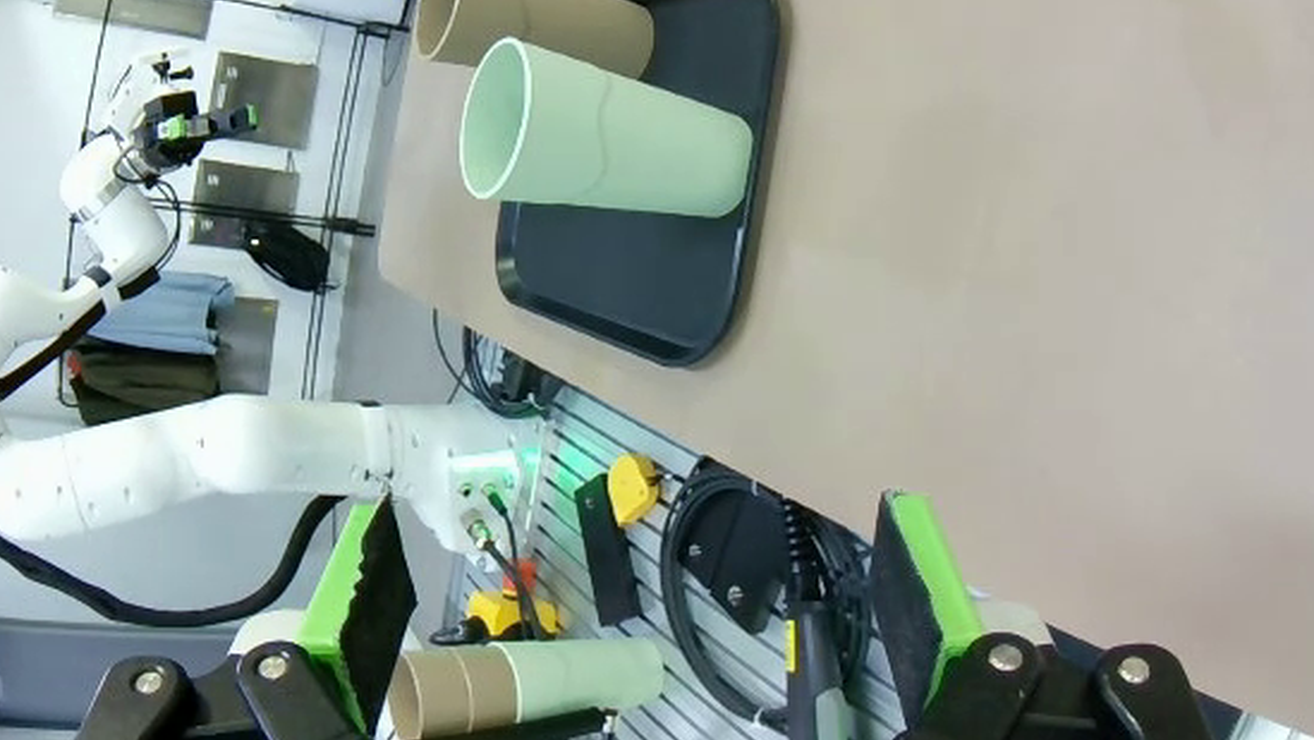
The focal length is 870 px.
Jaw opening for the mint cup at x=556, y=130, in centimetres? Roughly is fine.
around 7 cm
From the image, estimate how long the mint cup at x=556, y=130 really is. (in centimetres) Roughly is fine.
around 17 cm
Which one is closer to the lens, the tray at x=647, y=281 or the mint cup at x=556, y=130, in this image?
the mint cup
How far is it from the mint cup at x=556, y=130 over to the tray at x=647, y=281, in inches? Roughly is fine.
around 8 in
